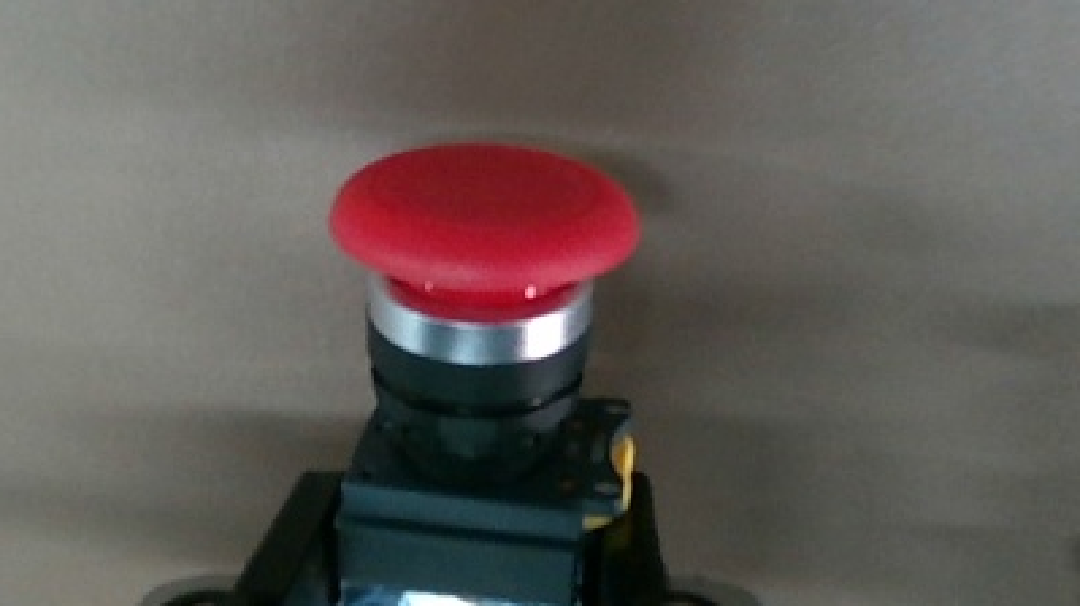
Need to know how long the red cap at 480,225 is before moving on.
Answer: 0.040 m.
